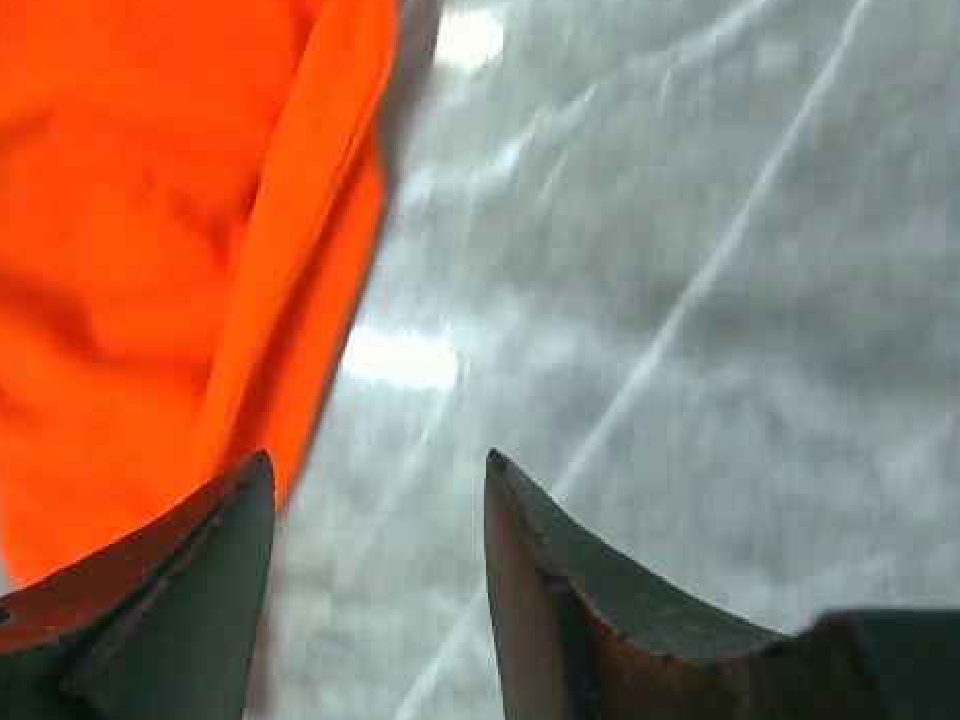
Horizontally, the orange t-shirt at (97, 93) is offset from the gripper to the left.
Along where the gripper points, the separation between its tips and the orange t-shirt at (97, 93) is 0.112m.
